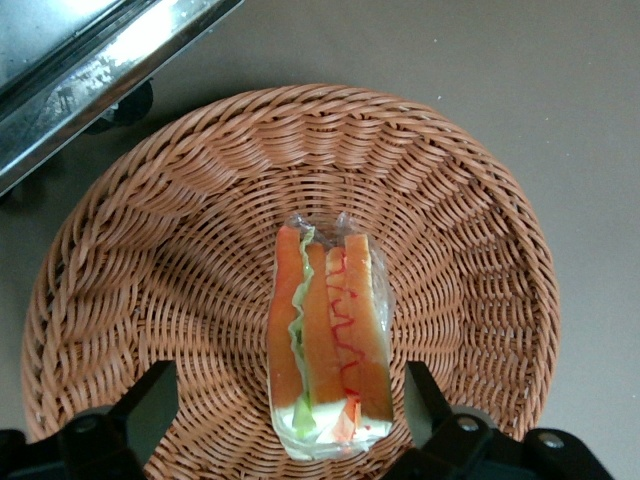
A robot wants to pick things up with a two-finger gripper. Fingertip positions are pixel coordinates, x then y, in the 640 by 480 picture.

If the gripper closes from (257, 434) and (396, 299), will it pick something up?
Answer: Yes

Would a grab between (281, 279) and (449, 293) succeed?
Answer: No

